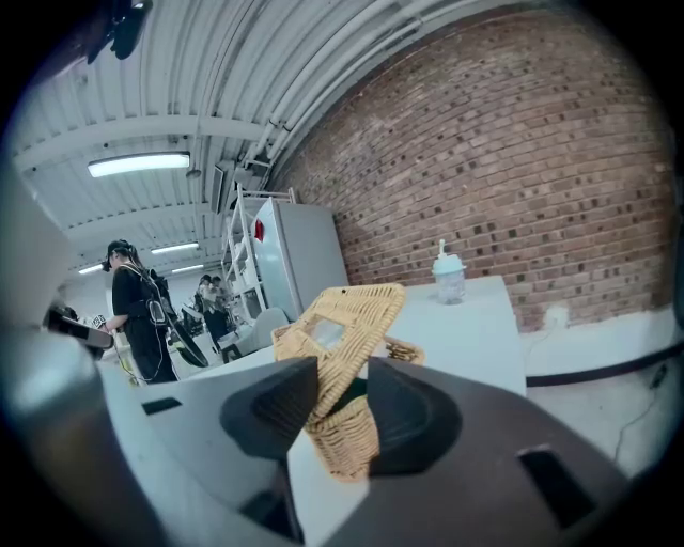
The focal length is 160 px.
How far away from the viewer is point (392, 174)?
974 mm

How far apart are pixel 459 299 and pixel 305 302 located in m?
0.862

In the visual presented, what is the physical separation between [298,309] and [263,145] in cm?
179.5

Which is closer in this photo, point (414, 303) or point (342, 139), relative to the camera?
point (414, 303)

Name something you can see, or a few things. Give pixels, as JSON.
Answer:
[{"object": "woven lid", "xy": [347, 322]}]

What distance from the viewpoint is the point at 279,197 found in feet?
5.445

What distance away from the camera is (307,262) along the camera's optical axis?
1.099 m

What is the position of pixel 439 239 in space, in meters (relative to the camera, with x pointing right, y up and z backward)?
(0.575, 0.213, -0.870)

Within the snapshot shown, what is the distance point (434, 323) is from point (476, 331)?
0.118m

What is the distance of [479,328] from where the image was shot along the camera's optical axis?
28.4cm

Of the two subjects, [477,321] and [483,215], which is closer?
[477,321]

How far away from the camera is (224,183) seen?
74.20 inches

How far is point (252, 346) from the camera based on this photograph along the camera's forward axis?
3.457ft

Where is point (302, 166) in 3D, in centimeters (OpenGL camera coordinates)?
(-45.6, 124.0, -160.0)

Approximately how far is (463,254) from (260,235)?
135.9 centimetres

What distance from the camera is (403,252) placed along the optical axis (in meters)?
1.054

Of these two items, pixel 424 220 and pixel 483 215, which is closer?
pixel 483 215

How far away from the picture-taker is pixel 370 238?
1.214 m
